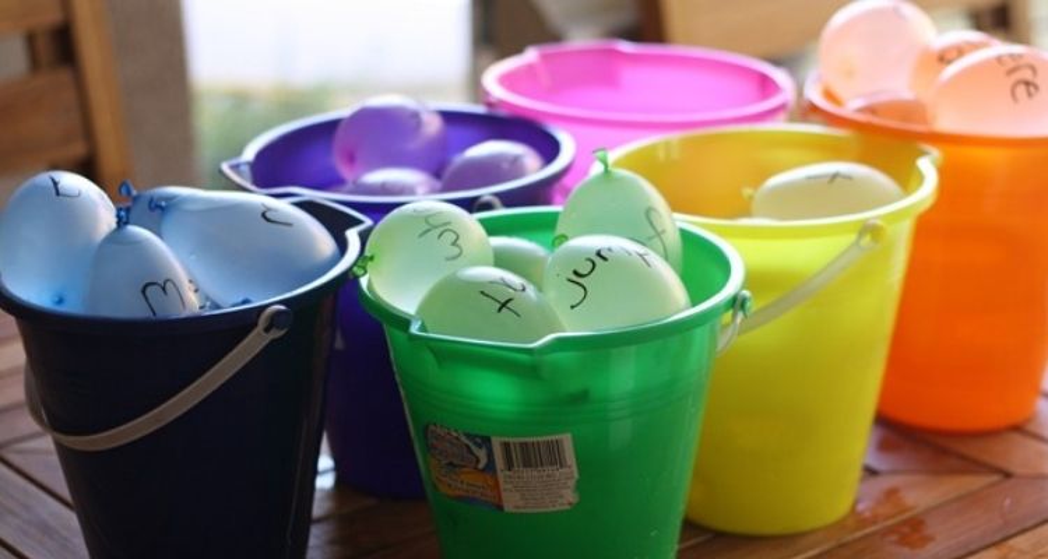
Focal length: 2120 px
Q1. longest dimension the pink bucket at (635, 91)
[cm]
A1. approx. 21.2 centimeters

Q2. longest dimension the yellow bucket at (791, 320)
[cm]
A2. approx. 22.1 centimeters

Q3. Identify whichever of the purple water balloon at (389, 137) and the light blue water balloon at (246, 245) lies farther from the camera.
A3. the purple water balloon

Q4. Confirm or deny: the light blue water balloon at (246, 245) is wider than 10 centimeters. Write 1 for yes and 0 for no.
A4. 0

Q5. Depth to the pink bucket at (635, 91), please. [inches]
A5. approx. 59.0 inches

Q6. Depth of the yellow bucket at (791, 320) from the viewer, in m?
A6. approx. 1.123 meters

